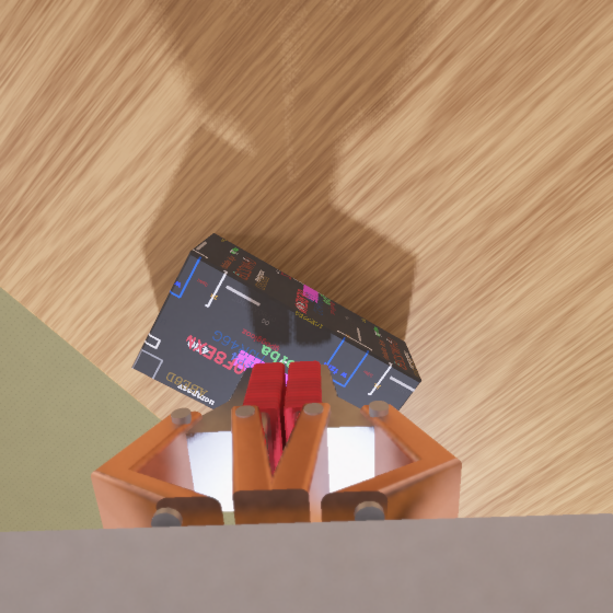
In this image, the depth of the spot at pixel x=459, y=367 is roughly 19.2 centimetres.
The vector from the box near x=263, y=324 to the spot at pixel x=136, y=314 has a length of 6.8 centimetres.
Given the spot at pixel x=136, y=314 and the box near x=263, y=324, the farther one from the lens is the spot at pixel x=136, y=314.
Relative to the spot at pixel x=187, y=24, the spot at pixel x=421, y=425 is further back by 4.8 centimetres.
